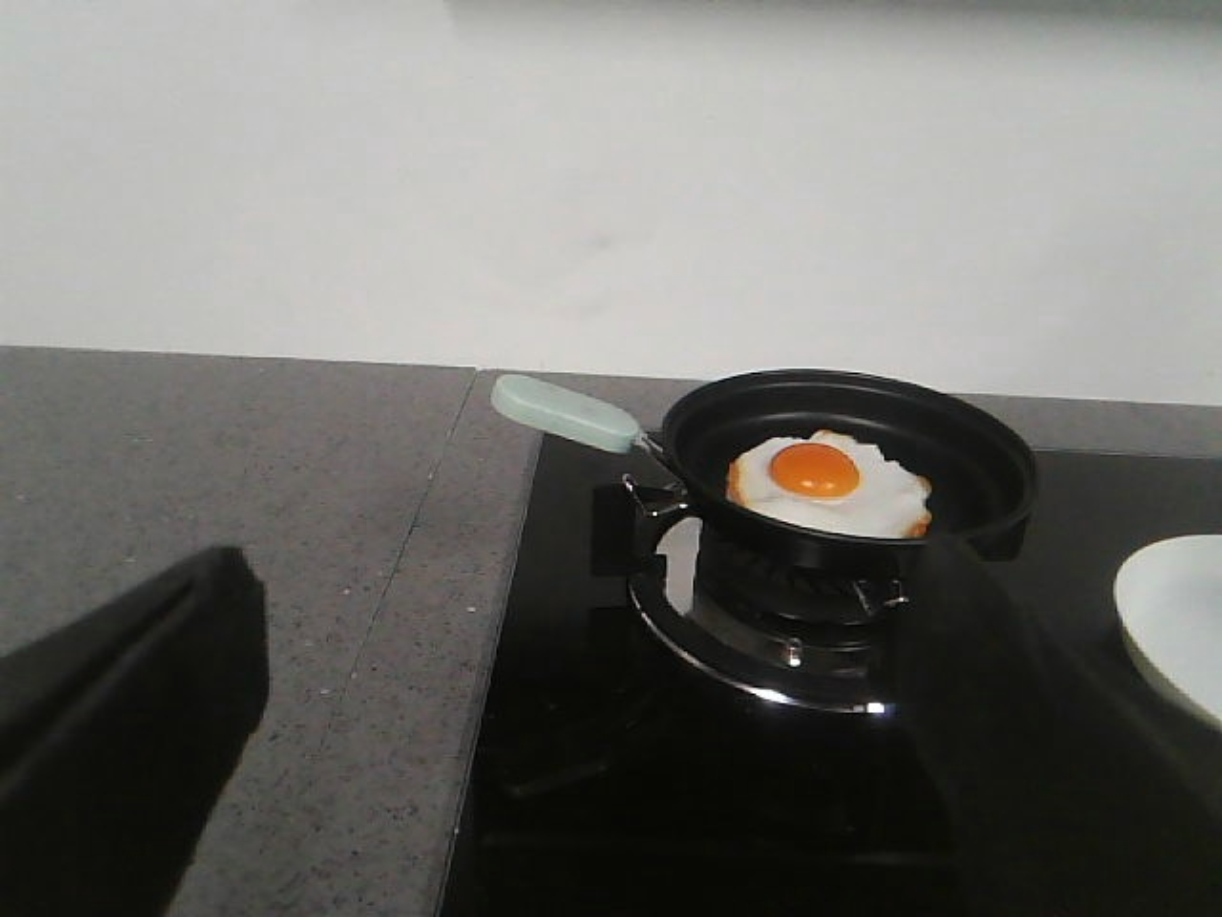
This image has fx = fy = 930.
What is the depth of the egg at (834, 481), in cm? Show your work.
Real size ≈ 8.7 cm
Opposite edges: (732, 463), (925, 498)
Size in pixels = √((925 - 732)² + (498 - 463)²) = 196 px
Depth = focal length × real size / size in pixels = 930 × 8.7 / 196 = 41.3 cm
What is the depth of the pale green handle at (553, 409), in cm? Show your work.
Real size ≈ 6.6 cm
Opposite edges: (492, 389), (639, 438)
Size in pixels = √((639 - 492)² + (438 - 389)²) = 155 px
Depth = focal length × real size / size in pixels = 930 × 6.6 / 155 = 39.6 cm
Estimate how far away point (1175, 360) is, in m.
0.70
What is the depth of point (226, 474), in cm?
55.7
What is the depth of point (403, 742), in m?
0.37
